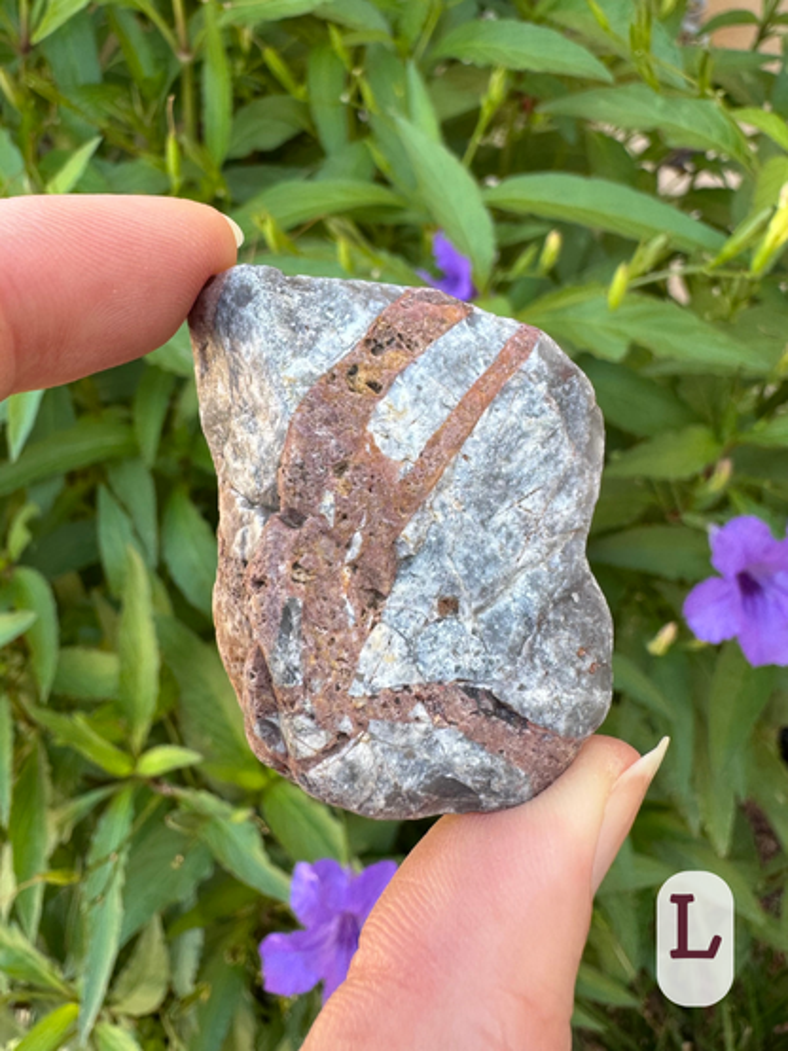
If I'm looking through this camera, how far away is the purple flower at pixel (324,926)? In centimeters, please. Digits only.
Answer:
24
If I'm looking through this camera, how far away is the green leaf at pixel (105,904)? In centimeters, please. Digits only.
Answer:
23
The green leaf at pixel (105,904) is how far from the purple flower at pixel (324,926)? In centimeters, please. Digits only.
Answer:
4
